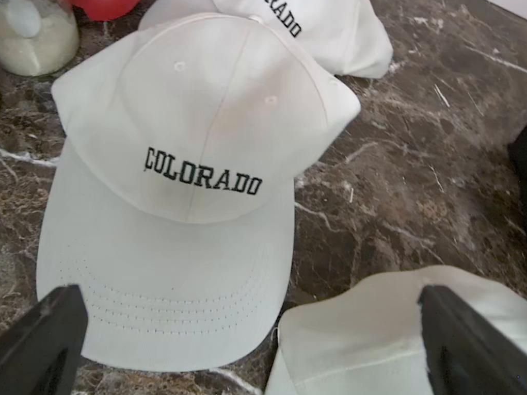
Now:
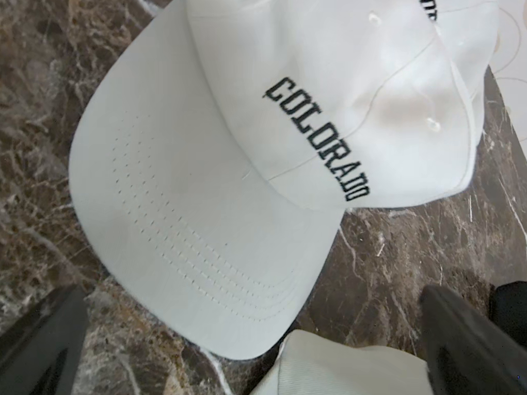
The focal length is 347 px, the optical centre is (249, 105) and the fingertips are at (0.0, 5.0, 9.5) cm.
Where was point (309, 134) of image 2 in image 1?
[178, 177]
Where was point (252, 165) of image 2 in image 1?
[167, 220]
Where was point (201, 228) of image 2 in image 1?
[148, 290]
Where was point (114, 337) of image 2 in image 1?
out of view
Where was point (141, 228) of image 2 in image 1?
[99, 318]
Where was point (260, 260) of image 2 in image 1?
[216, 280]
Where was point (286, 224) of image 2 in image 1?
[229, 239]
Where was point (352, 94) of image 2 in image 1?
[192, 128]
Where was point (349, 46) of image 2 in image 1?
[172, 97]
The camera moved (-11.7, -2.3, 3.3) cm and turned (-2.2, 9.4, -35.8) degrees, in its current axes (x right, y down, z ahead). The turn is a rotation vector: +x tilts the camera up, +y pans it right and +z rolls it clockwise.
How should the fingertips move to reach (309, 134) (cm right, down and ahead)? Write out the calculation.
Same point in image 1: (178, 177)
Lens distortion: small
Corrected for the turn = (178, 177) rotated by (2.2, -9.4, 35.8) degrees = (93, 92)
Disparity in x = 93 − 309 = -216 px
Pixels from centre = 93 − 249 = -156 px
Depth = (focal length × move right − pixels from centre × move ahead) ÷ disparity = (347 × (-11.7) − (-156) × 3.3) ÷ (-216) = (-4059.9 − (-514.8)) ÷ (-216) = -3545.1 ÷ (-216) = 16.4 cm
Right of the camera = (x − centre x) × depth ÷ focal length = (309 − 249) × 16.4 ÷ 347 = 2.8 cm
Down from the camera = (y − centre y) × depth ÷ focal length = (134 − 105) × 16.4 ÷ 347 = 1.4 cm
From the fingertips = (right, down, depth) − fingertips = (2.8, 1.4, 16.4) − (0.0, 5.0, 9.5) = (2.8, -3.6, 6.9) cm
Between the fingers? no
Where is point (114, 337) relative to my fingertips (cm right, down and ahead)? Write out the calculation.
Same point in image 1: out of view, so can't triangulate
Estimated depth ≈ 15.5 cm
Right of the camera ≈ -6.0 cm
Down from the camera ≈ 9.7 cm
From the fingertips = (right, down, depth) − fingertips = (-6.0, 9.7, 15.5) − (0.0, 5.0, 9.5) = (-6.0, 4.7, 6.0) cm
Between the fingers? no
